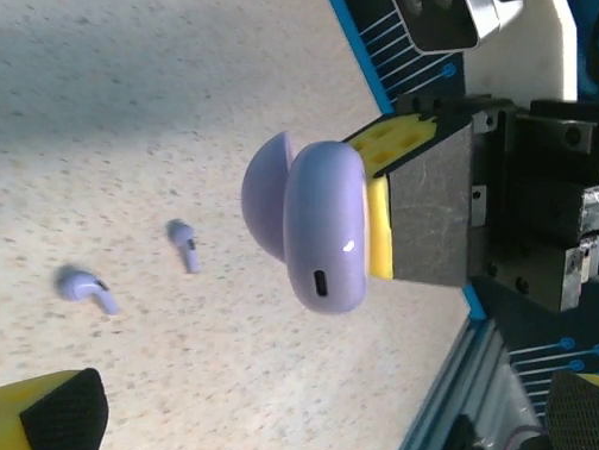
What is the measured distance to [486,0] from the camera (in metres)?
0.149

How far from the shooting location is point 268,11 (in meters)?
0.499

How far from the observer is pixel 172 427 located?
10.62 inches

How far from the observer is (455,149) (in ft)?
0.477

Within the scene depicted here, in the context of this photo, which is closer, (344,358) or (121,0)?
(121,0)

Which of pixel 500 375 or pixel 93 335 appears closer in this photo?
pixel 93 335

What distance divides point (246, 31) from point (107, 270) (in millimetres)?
290

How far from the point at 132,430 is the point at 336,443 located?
0.175 metres

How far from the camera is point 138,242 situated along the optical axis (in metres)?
0.293

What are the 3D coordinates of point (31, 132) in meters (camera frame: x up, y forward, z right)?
(0.052, 0.265, -0.151)

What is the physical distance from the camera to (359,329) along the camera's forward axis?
1.432 ft

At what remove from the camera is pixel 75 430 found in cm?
8.6

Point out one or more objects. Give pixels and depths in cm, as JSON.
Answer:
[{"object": "lilac charging case", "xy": [322, 227], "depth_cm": 11.6}]

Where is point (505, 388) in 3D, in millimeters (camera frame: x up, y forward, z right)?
(-236, 651, 298)

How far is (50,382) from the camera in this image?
0.085m

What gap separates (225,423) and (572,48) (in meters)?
0.274

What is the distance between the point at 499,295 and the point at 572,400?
65.2cm

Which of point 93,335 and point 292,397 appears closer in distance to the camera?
point 93,335
